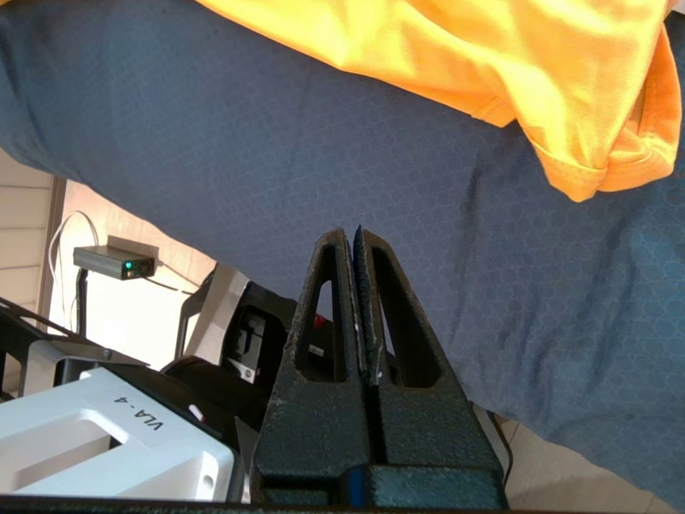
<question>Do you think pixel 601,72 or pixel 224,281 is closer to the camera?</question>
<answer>Pixel 601,72.</answer>
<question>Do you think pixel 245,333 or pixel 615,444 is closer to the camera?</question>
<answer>Pixel 615,444.</answer>
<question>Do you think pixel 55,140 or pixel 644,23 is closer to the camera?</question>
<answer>Pixel 644,23.</answer>
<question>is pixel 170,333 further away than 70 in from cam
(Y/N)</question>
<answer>N.</answer>
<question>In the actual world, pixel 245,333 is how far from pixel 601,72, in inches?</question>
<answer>26.8 in.</answer>
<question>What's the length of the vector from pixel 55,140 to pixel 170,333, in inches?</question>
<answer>32.8 in.</answer>
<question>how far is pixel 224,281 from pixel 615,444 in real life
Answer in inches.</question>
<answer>23.9 in.</answer>
